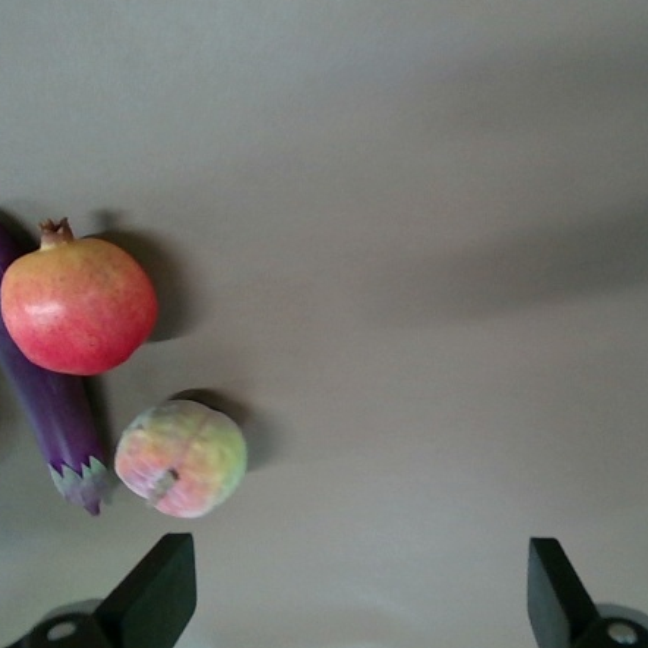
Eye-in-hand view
left or right: which way does the pomegranate-like fruit near 181,458 go to reach the red fruit near 79,308? -> left
To bring the pomegranate-like fruit near 181,458 over to the red fruit near 79,308, does the robot need to move it down or up in the image? -> up
